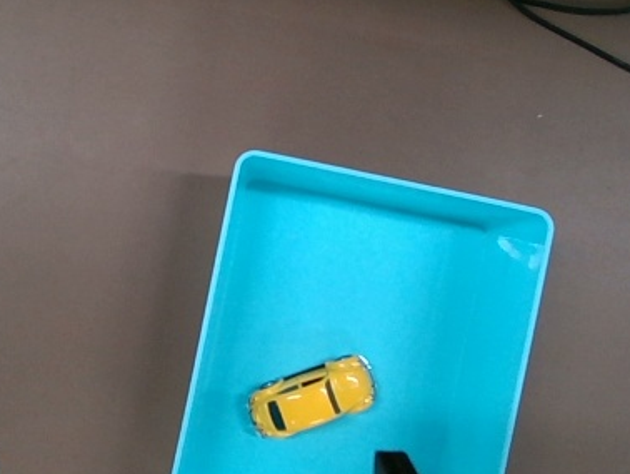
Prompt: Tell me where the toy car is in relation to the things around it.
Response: The toy car is inside the turquoise bin.

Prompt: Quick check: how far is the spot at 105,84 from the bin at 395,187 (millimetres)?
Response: 270 mm

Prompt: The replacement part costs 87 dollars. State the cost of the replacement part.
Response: The replacement part costs 87 dollars.

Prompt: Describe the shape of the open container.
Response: The container is rectangular with rounded corners.

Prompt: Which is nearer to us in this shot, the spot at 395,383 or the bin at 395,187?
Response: The bin at 395,187

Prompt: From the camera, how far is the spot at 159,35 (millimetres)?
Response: 558 mm

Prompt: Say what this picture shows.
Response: A yellow toy car lies in an open turquoise bin on a brown surface, with black cables at the top right and a small dark object at the bottom edge.

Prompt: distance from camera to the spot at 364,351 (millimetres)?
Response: 574 mm

